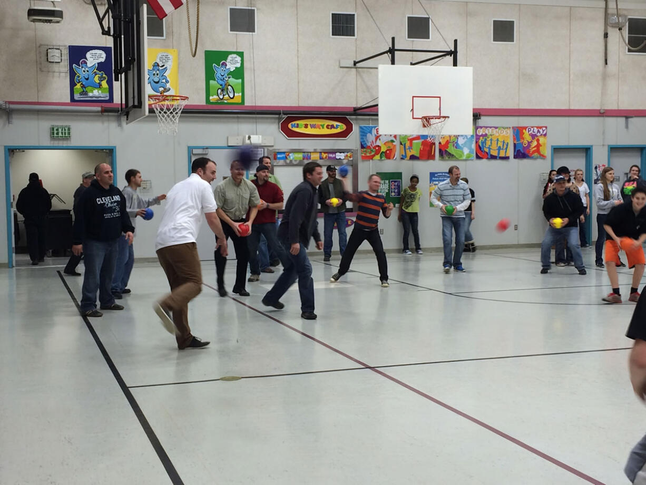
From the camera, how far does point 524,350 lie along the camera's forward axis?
22.0 feet

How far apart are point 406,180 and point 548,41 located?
202 inches

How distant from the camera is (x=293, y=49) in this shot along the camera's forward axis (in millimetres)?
16438

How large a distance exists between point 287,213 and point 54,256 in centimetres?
1126

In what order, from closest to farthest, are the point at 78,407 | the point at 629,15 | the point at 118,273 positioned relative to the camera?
1. the point at 78,407
2. the point at 118,273
3. the point at 629,15

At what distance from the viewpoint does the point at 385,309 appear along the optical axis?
908 cm

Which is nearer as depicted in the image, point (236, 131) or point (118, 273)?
point (118, 273)

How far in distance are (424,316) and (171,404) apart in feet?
13.7

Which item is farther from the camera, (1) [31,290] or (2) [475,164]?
(2) [475,164]

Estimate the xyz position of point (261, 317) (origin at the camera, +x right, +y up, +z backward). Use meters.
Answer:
(-0.73, -0.89, -8.53)

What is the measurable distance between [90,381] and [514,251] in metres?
13.6

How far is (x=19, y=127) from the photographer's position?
1500cm

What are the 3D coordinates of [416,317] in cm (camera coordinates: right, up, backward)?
(109, -88, -848)

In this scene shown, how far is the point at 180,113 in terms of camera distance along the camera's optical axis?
51.5 ft

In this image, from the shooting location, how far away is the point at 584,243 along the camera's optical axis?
1798 centimetres

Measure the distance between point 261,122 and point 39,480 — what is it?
1324 centimetres

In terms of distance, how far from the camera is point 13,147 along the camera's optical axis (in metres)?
15.1

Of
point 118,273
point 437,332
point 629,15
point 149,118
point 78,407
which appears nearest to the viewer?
point 78,407

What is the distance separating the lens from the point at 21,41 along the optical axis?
14.8 meters

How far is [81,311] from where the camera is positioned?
29.3 ft

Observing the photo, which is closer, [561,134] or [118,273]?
[118,273]

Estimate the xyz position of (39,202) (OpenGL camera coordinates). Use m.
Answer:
(-6.29, 0.88, -16.02)

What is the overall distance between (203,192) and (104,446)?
3.21 meters
